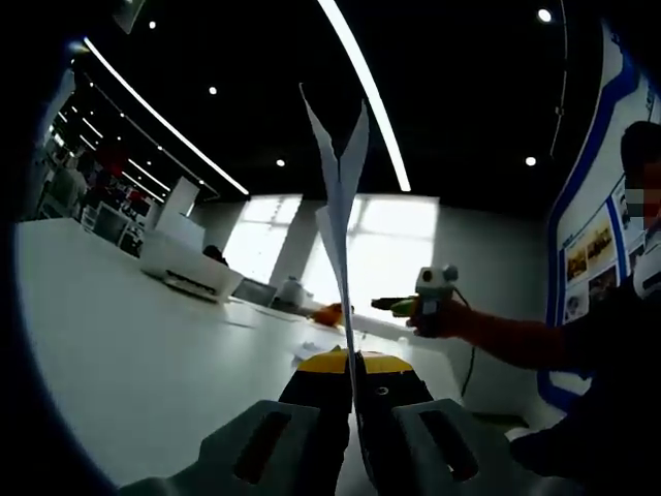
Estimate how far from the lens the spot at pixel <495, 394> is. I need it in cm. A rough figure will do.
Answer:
Its depth is about 151 cm.
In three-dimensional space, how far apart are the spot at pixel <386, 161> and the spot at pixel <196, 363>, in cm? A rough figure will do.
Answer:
About 304 cm apart.
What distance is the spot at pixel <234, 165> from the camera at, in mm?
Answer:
The depth is 3724 mm.
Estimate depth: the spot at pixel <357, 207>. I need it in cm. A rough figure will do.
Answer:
Looks like 325 cm.
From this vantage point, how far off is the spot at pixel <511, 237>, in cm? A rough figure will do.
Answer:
214 cm.
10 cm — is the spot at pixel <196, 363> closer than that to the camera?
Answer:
Nope.
